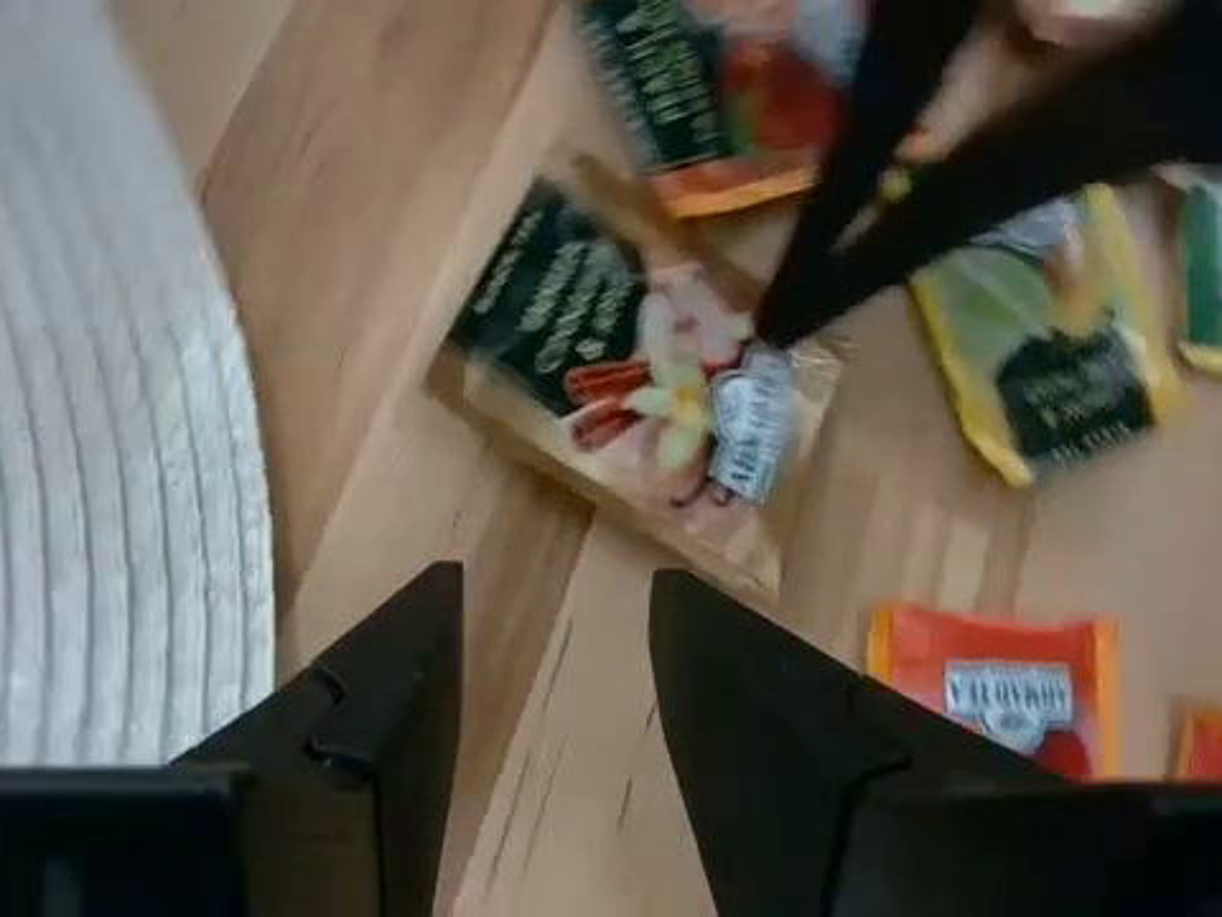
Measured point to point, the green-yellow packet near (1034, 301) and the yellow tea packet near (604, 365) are 10.9 cm apart.
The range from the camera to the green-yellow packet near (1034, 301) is 18.7 cm.
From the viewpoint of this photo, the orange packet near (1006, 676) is 17.2 cm away.
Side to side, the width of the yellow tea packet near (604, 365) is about 7.6 cm.
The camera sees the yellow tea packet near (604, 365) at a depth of 15.5 cm.
